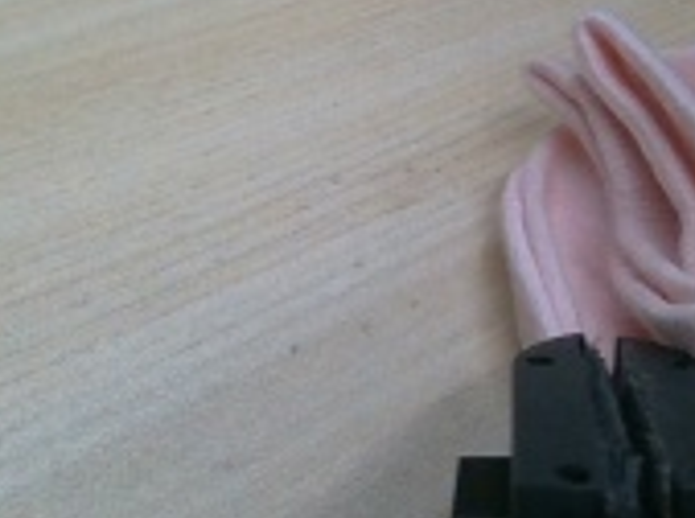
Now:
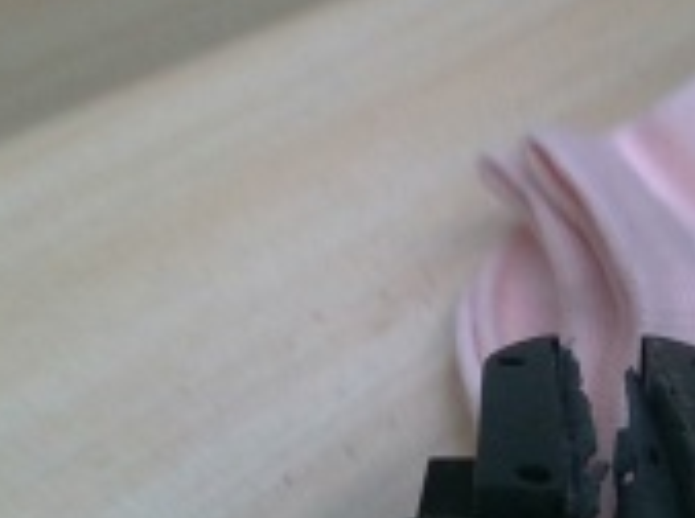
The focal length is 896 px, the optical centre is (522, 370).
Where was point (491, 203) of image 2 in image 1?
[532, 97]
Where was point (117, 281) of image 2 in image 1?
[105, 106]
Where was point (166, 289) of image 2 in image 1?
[163, 124]
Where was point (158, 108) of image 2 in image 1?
out of view
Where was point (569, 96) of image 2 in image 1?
[610, 1]
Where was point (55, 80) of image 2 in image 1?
out of view
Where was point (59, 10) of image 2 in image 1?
out of view
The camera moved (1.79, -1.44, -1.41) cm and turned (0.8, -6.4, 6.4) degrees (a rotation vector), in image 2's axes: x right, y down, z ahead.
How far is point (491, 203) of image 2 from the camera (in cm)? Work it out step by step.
Same point in image 1: (532, 97)
Lens distortion: small
Without the rotation = (532, 97) rotated by (-0.8, 6.4, -6.4) degrees = (602, 104)
Disparity in x = 602 - 491 = 111 px
Pixels from centre = 602 - 522 = 80 px
Depth = (focal length * move right - pixels from centre * move ahead) / disparity = (896 * 1.79 - 80 * (-1.41)) / 111 = (1603.84 - (-112.8)) / 111 = 1716.64 / 111 = 15.5 cm
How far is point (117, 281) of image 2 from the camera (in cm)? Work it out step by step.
Same point in image 1: (105, 106)
Lens distortion: small
Without the rotation = (105, 106) rotated by (-0.8, 6.4, -6.4) degrees = (198, 171)
Disparity in y = 171 - 281 = -110 px
Pixels from centre = 171 - 370 = -199 px
Depth = (focal length * move down - pixels from centre * move ahead) / disparity = (896 * (-1.44) - (-199) * (-1.41)) / (-110) = (-1290.24 - 280.59) / (-110) = -1570.83 / (-110) = 14.3 cm
